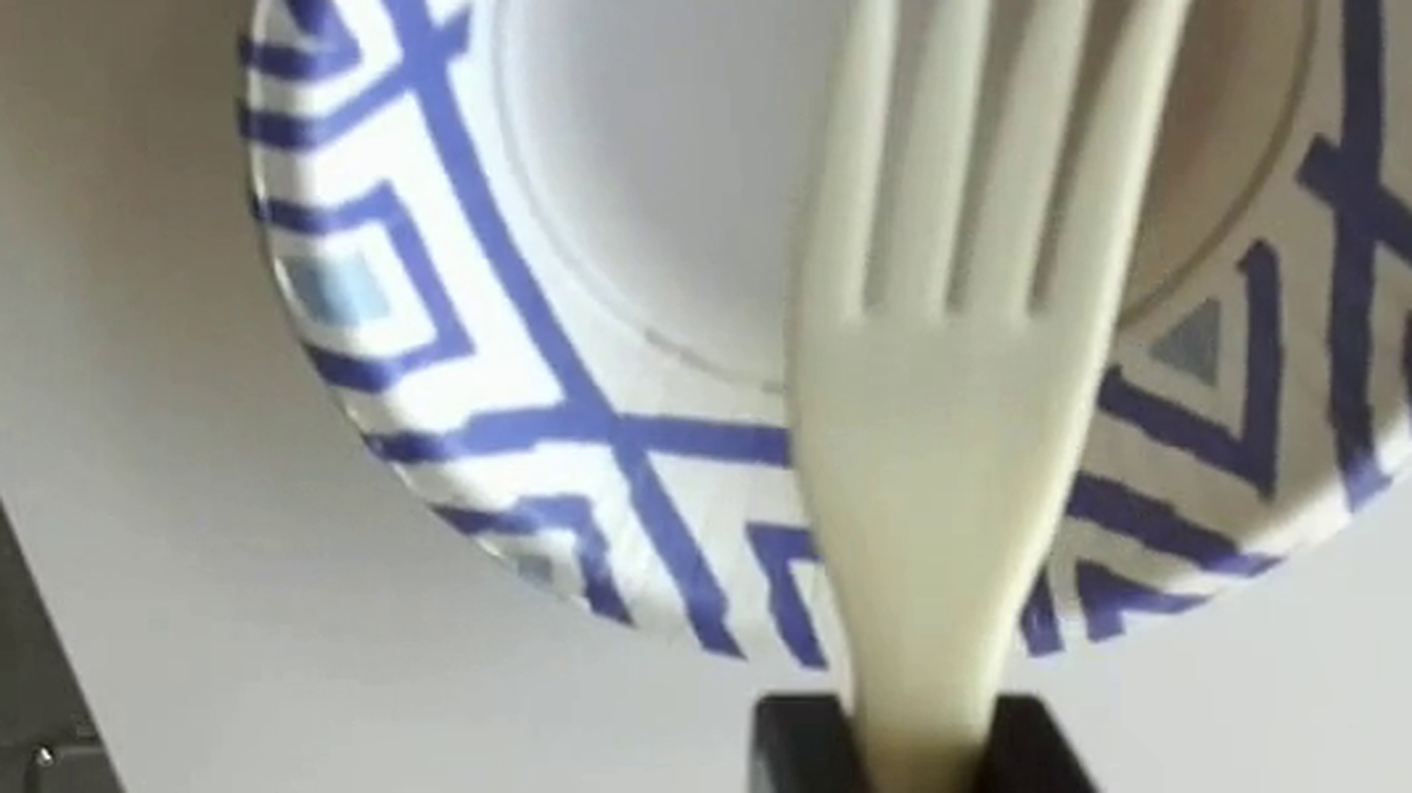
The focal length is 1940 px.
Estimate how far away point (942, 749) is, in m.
0.162
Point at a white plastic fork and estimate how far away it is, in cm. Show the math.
Pixel: (945, 376)
Edge pixels: (791, 426), (1068, 481)
Span in the image = sqrt((1068 - 791)^2 + (481 - 426)^2) = 282 px
Real span ≈ 2.4 cm
Distance = focal length * real span / span in the image = 1940 * 2.4 / 282 = 16.5 cm
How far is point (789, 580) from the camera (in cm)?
27.1
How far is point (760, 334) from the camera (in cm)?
27.0
